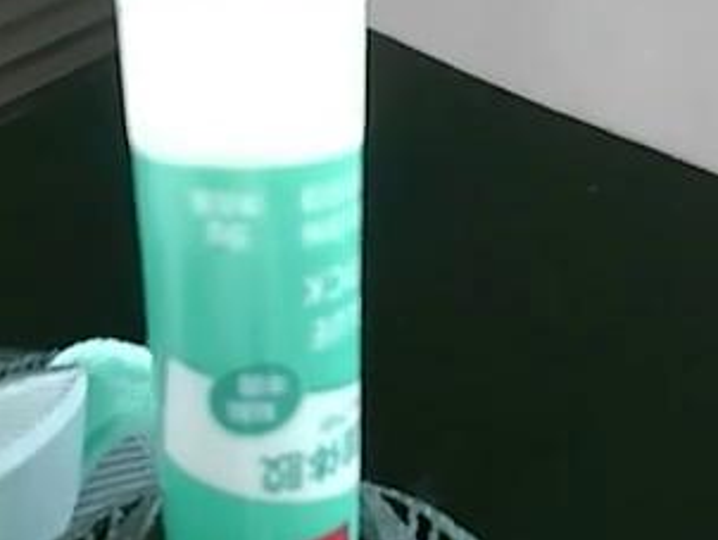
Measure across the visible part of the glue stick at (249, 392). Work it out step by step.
True size ≈ 2.2 cm
Edge pixels: (155, 392), (360, 392)
Apparent size = 360 - 155 = 205 px
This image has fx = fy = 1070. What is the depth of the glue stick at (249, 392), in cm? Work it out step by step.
Depth = focal length · true size / apparent size = 1070 · 2.2 / 205 = 11.5 cm
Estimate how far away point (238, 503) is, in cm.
11.2
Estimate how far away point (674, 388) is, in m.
0.44
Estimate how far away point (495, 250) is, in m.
0.51
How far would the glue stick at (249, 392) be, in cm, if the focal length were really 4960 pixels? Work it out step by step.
Depth = focal length · true size / apparent size = 4960 · 2.2 / 205 = 53.2 cm
